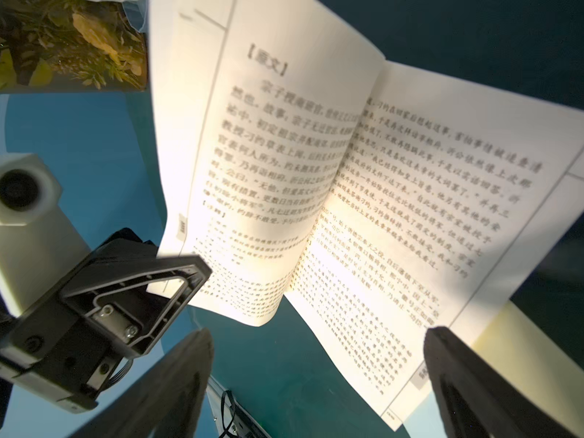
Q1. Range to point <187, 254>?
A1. That's 15.7 centimetres.

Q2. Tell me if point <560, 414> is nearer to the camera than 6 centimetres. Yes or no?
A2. No

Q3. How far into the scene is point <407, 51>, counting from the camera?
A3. Maybe 10.5 centimetres.

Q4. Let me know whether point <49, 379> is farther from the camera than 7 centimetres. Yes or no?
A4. Yes

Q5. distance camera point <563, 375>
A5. 8.9 centimetres from the camera.

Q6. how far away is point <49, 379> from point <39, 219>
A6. Somewhere around 8.4 centimetres.

